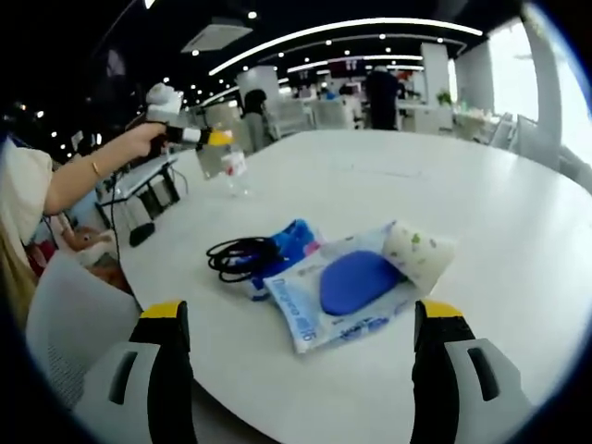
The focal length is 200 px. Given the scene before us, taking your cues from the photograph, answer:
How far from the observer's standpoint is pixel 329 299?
0.207 m

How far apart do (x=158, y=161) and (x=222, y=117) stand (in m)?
4.568

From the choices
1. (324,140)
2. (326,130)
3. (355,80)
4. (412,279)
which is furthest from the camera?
(355,80)

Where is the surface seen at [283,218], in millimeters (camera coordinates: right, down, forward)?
(-32, 0, 384)

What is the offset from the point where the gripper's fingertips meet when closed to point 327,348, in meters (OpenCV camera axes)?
(0.018, 0.079, 0.043)

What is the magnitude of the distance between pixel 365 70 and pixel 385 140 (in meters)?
2.535

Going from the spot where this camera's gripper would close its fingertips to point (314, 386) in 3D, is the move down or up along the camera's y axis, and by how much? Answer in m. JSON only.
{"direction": "down", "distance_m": 0.105}

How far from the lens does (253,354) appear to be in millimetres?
174

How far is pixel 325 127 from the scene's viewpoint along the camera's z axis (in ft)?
7.886

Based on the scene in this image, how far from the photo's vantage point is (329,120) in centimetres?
229.4

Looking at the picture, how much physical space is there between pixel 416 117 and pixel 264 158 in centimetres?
266.3

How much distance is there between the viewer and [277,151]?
852 mm

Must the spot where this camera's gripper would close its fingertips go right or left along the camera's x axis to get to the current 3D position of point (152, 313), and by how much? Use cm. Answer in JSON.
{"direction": "left", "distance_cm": 9.0}

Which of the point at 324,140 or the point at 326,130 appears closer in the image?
the point at 324,140

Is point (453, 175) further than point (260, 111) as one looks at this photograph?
No

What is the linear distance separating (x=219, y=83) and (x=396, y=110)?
14.443ft

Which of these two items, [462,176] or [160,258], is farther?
[462,176]

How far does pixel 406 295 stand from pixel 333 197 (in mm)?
268

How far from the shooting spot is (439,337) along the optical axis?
5.6 cm

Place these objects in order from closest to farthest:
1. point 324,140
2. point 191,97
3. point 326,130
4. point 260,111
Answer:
point 324,140, point 326,130, point 260,111, point 191,97

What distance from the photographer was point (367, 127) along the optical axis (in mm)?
2333

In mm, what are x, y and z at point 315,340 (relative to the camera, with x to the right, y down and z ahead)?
(16, 122, 169)

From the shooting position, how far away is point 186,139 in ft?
0.966

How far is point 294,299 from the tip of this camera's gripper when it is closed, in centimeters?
9.3

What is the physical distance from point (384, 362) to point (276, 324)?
12.9 centimetres

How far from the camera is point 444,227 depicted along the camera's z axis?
0.899 feet

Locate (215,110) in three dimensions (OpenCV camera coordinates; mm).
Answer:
(-2135, -2721, 4072)
